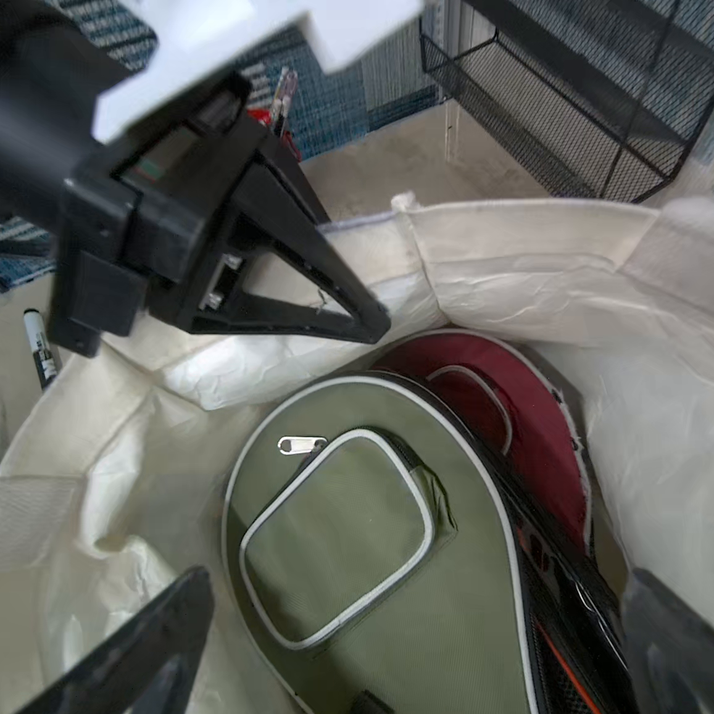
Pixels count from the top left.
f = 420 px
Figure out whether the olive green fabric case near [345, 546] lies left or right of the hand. Left
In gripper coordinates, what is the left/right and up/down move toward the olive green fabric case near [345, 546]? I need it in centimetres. Left by 4.9 centimeters, then down by 12.7 centimeters
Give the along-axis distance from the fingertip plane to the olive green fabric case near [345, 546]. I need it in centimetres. About 12.7 centimeters
